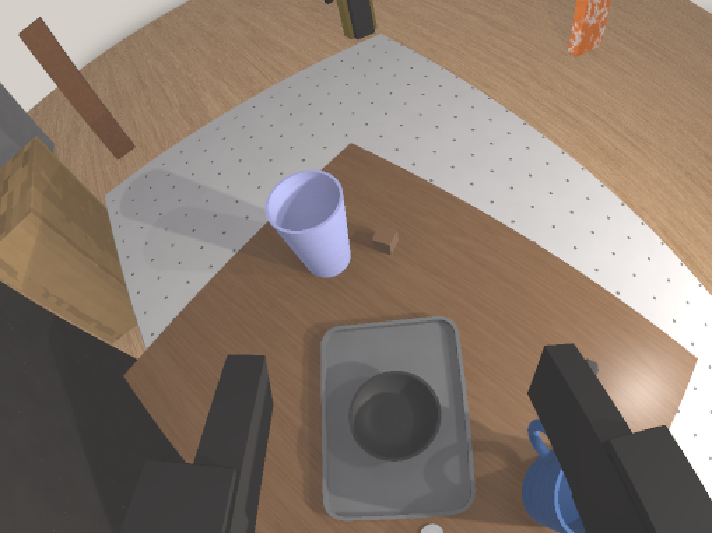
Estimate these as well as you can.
To bring the fingertips to the tray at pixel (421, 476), the gripper must move 56 millimetres right, 236 millimetres down and 111 millimetres forward.
The left/right displacement of the cup at pixel (307, 210) relative to the tool tip is 56 millimetres left.
The cup at pixel (307, 210) is at a depth of 433 millimetres.
In the wrist camera image, the vertical offset of the bowl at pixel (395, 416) from the gripper's pointing line is 203 millimetres down.
The Euclidean distance from the gripper fingertips to the block at pixel (385, 239) is 324 millimetres.
Right now, the spot at pixel (287, 360) is 310 millimetres from the gripper tips.
